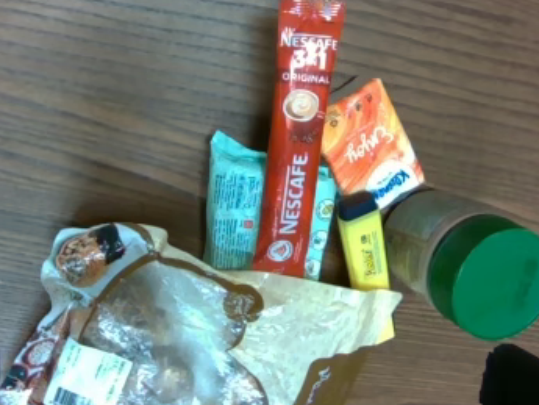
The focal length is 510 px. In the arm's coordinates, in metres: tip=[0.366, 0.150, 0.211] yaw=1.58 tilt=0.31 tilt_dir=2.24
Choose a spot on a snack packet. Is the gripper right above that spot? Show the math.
Snack packet: pixel (175, 341)
Spot straight below the gripper: (154, 157)
Offset right in the picture ≈ 0.006 m
Offset up in the picture ≈ -0.104 m
Picture right, in the arm's axes = (cos(yaw), sin(yaw)) = (cos(1.58), sin(1.58)) = (-0.009, 1.000)
Picture up, in the arm's axes = (-sin(yaw), cos(yaw)) = (-1.000, -0.009)
Move = offset right × picture right + offset up × picture up = 0.006 × (-0.009, 1.000) + (-0.104) × (-1.000, -0.009) = (0.104, 0.007) m
New position = tip + move = (0.366, 0.150) + (0.104, 0.007) = (0.470, 0.157) m
Length of the move = √(0.104² + 0.007²) = 0.104 m
Lined up (within 0.02 m)? 0.104 ≥ 0.02, so no
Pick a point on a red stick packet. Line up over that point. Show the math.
Red stick packet: pixel (311, 17)
Spot straight below the gripper: (154, 157)
Offset right in the picture ≈ 0.076 m
Offset up in the picture ≈ 0.075 m
Picture right, in the arm's axes = (cos(yaw), sin(yaw)) = (cos(1.58), sin(1.58)) = (-0.009, 1.000)
Picture up, in the arm's axes = (-sin(yaw), cos(yaw)) = (-1.000, -0.009)
Move = offset right × picture right + offset up × picture up = 0.076 × (-0.009, 1.000) + 0.075 × (-1.000, -0.009) = (-0.076, 0.075) m
New position = tip + move = (0.366, 0.150) + (-0.076, 0.075) = (0.290, 0.225) m
Length of the move = √((-0.076)² + 0.075²) = 0.107 m
Lined up to begin with (within 0.02 m)? 0.107 ≥ 0.02, so no
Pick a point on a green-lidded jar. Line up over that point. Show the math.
Green-lidded jar: pixel (474, 261)
Spot straight below the gripper: (154, 157)
Offset right in the picture ≈ 0.156 m
Offset up in the picture ≈ -0.045 m
Picture right, in the arm's axes = (cos(yaw), sin(yaw)) = (cos(1.58), sin(1.58)) = (-0.009, 1.000)
Picture up, in the arm's axes = (-sin(yaw), cos(yaw)) = (-1.000, -0.009)
Move = offset right × picture right + offset up × picture up = 0.156 × (-0.009, 1.000) + (-0.045) × (-1.000, -0.009) = (0.044, 0.156) m
New position = tip + move = (0.366, 0.150) + (0.044, 0.156) = (0.410, 0.306) m
Length of the move = √(0.044² + 0.156²) = 0.162 m
Lined up to begin with (within 0.02 m)? 0.162 ≥ 0.02, so no
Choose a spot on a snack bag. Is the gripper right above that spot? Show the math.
Snack bag: pixel (369, 155)
Spot straight below the gripper: (154, 157)
Offset right in the picture ≈ 0.124 m
Offset up in the picture ≈ 0.001 m
Picture right, in the arm's axes = (cos(yaw), sin(yaw)) = (cos(1.58), sin(1.58)) = (-0.009, 1.000)
Picture up, in the arm's axes = (-sin(yaw), cos(yaw)) = (-1.000, -0.009)
Move = offset right × picture right + offset up × picture up = 0.124 × (-0.009, 1.000) + 0.001 × (-1.000, -0.009) = (-0.002, 0.124) m
New position = tip + move = (0.366, 0.150) + (-0.002, 0.124) = (0.364, 0.274) m
Length of the move = √((-0.002)² + 0.124²) = 0.124 m
Lined up (within 0.02 m)? 0.124 ≥ 0.02, so no
